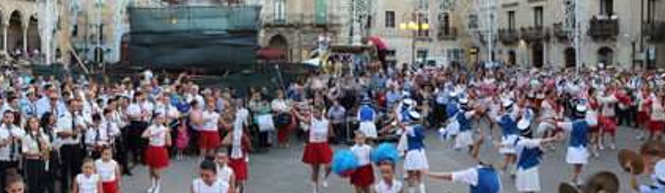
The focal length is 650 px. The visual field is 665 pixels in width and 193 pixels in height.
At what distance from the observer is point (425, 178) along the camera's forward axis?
12.7 metres

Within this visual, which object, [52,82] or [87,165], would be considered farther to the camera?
[52,82]

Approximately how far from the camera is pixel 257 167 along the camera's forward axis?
14218 millimetres

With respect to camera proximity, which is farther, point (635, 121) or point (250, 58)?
point (250, 58)

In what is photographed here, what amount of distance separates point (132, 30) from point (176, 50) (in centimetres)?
235

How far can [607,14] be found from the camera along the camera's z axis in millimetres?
37997

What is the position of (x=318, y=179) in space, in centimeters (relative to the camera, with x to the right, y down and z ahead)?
(-27, 158, 1224)

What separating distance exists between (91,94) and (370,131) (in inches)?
239

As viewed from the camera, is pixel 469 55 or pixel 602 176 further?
pixel 469 55

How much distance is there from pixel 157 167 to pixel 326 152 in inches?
118

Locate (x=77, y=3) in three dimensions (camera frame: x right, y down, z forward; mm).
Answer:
(-19930, -7254, 50517)

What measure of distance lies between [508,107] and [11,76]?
20557 mm

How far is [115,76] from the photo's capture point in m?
25.1

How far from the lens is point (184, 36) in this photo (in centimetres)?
2620

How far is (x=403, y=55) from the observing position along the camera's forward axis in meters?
47.1

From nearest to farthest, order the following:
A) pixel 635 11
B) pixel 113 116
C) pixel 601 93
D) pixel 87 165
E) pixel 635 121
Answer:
pixel 87 165
pixel 113 116
pixel 601 93
pixel 635 121
pixel 635 11

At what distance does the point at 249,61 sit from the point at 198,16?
334 centimetres

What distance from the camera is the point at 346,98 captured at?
1934cm

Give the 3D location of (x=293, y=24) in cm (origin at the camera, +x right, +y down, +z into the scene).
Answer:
(-266, -489, 4386)

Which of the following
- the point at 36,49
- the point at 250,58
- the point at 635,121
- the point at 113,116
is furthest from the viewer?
the point at 36,49

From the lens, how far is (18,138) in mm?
9819

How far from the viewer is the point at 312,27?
44254mm

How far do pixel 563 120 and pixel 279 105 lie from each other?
6.81 metres
